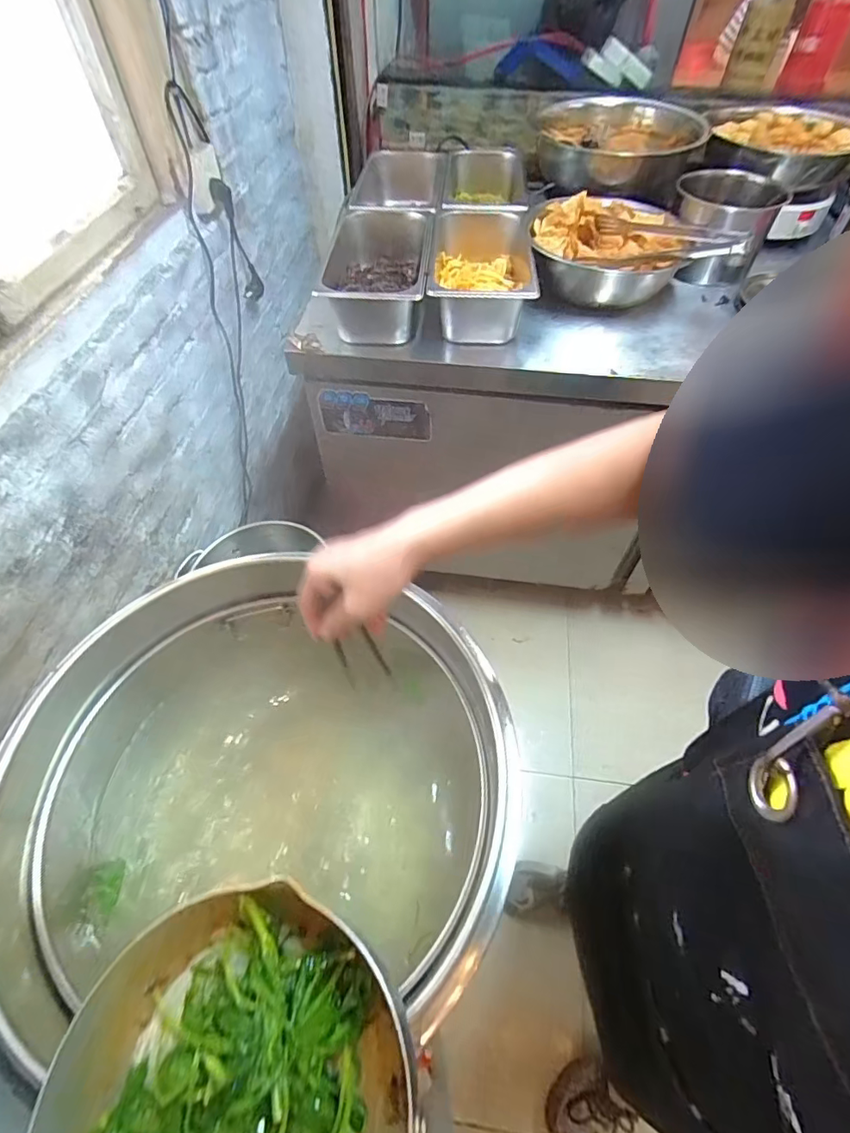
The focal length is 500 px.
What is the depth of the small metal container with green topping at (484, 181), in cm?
107.9
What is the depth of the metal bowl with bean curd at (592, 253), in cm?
95.3
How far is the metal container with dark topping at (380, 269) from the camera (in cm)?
88.1
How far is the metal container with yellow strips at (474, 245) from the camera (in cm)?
89.4
